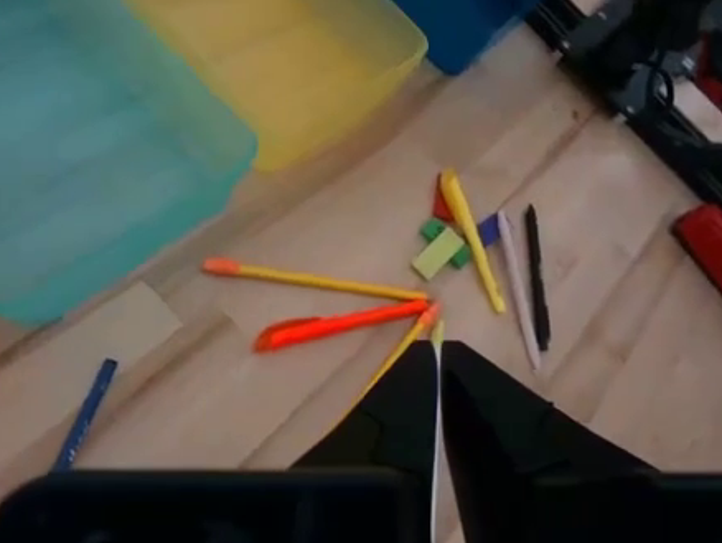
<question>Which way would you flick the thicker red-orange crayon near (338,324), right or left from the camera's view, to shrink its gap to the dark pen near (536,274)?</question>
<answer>right</answer>
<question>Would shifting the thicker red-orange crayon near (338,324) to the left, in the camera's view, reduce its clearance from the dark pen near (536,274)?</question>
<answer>no</answer>
